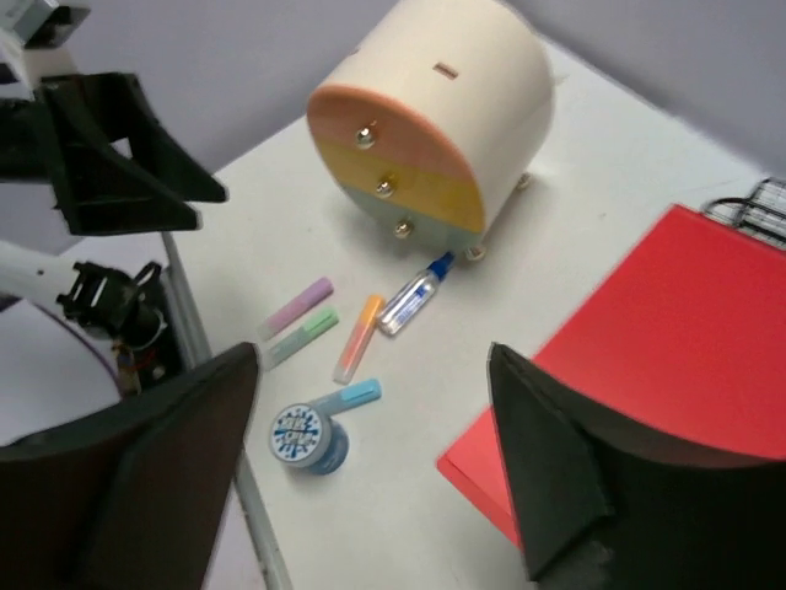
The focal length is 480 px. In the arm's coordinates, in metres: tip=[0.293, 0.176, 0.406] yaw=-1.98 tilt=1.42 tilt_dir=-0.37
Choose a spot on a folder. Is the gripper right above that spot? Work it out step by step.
Folder: pixel (652, 357)
Going straight down, the gripper lands at: (445, 452)
Gap right in the image ≈ 0.117 m
Gap up in the image ≈ 0.049 m
Image right, in the arm's axes = (cos(yaw), sin(yaw)) = (cos(-1.98), sin(-1.98)) = (-0.398, -0.917)
Image up, in the arm's axes = (-sin(yaw), cos(yaw)) = (0.917, -0.398)
Move = gap right × image right + gap up × image up = 0.117 × (-0.398, -0.917) + 0.049 × (0.917, -0.398) = (-0.002, -0.127) m
Goal = tip + move = (0.293, 0.176) + (-0.002, -0.127) = (0.291, 0.049) m
Length of the move = √((-0.002)² + (-0.127)²) = 0.127 m
Lined up (within 0.02 m)? 0.127 ≥ 0.02, so no
